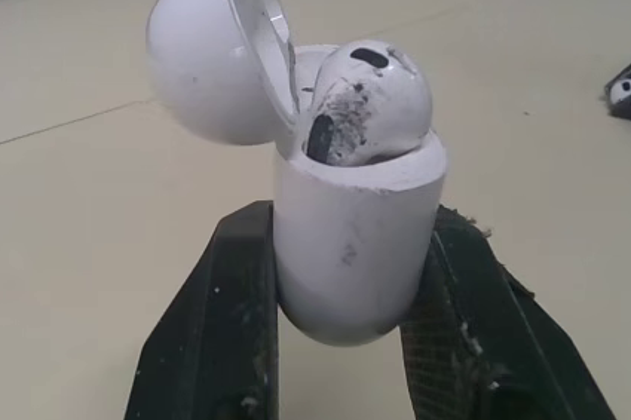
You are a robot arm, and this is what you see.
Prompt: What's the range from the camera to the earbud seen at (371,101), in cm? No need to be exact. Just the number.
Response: 7

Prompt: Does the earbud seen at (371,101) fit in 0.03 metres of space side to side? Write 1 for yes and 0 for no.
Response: 1

